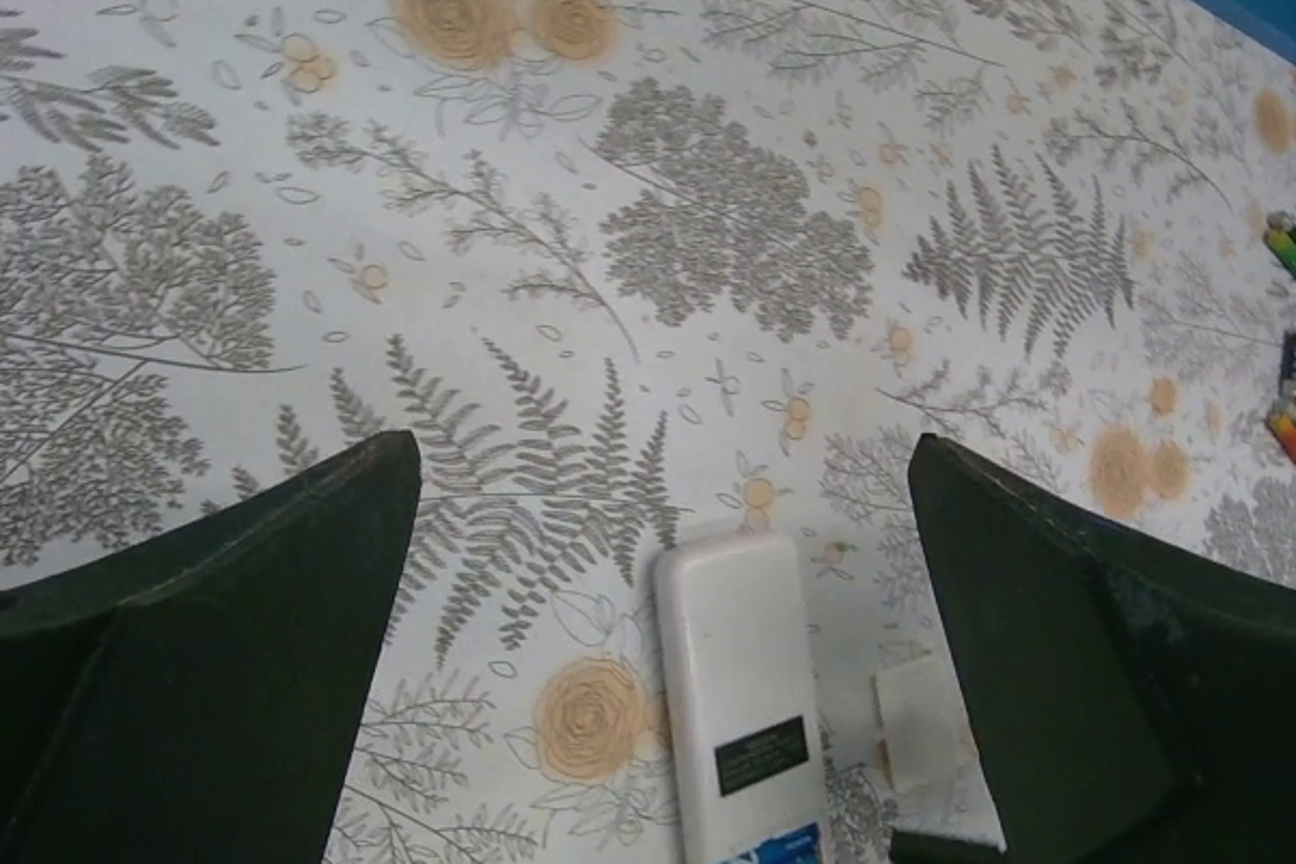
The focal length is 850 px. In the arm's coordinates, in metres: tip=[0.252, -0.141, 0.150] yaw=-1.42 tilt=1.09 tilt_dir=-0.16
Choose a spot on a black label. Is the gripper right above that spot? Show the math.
Black label: at (755, 757)
Going straight down, the gripper lands at: (451, 459)
Gap right in the image ≈ 0.104 m
Gap up in the image ≈ -0.101 m
Image right, in the arm's axes = (cos(yaw), sin(yaw)) = (cos(-1.42), sin(-1.42)) = (0.150, -0.989)
Image up, in the arm's axes = (-sin(yaw), cos(yaw)) = (0.989, 0.150)
Move = gap right × image right + gap up × image up = 0.104 × (0.150, -0.989) + (-0.101) × (0.989, 0.150) = (-0.084, -0.118) m
Goal = tip + move = (0.252, -0.141) + (-0.084, -0.118) = (0.168, -0.259) m
Length of the move = √((-0.084)² + (-0.118)²) = 0.145 m
Lined up (within 0.02 m)? 0.145 ≥ 0.02, so no
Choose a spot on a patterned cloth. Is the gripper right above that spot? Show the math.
Patterned cloth: at (669, 169)
Going straight down, the gripper lands at: (451, 459)
Gap right in the image ≈ 0.074 m
Gap up in the image ≈ 0.106 m
Image right, in the arm's axes = (cos(yaw), sin(yaw)) = (cos(-1.42), sin(-1.42)) = (0.150, -0.989)
Image up, in the arm's axes = (-sin(yaw), cos(yaw)) = (0.989, 0.150)
Move = gap right × image right + gap up × image up = 0.074 × (0.150, -0.989) + 0.106 × (0.989, 0.150) = (0.116, -0.057) m
Goal = tip + move = (0.252, -0.141) + (0.116, -0.057) = (0.368, -0.198) m
Length of the move = √(0.116² + (-0.057)²) = 0.129 m
Lined up (within 0.02 m)? 0.129 ≥ 0.02, so no
